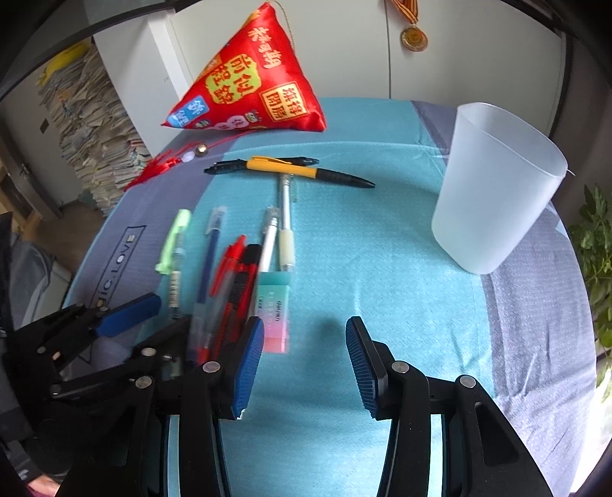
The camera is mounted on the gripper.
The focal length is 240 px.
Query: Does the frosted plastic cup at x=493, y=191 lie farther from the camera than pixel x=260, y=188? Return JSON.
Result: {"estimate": false}
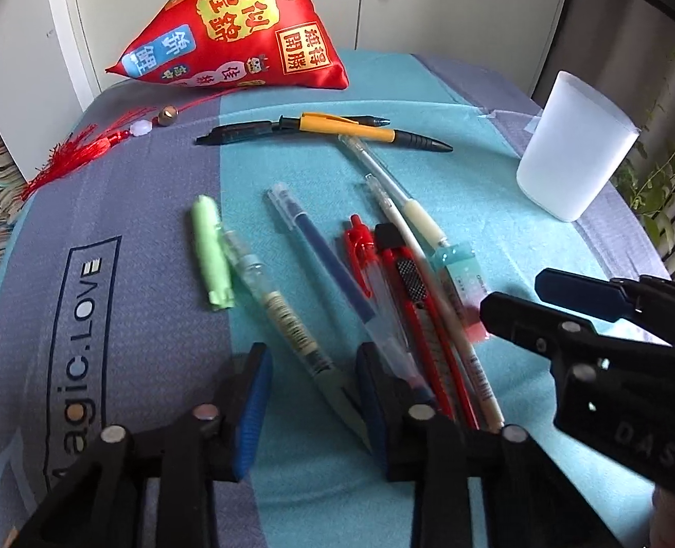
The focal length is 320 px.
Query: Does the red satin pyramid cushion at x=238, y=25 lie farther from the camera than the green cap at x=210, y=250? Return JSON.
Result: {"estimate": true}
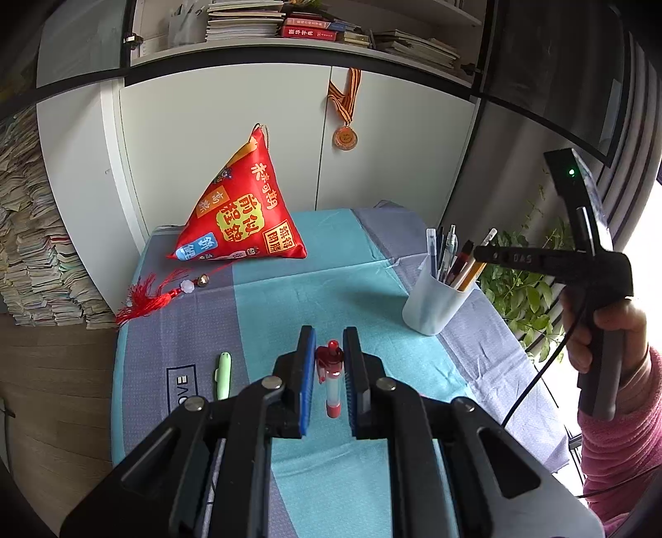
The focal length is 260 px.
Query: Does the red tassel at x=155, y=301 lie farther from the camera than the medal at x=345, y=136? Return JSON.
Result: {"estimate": false}
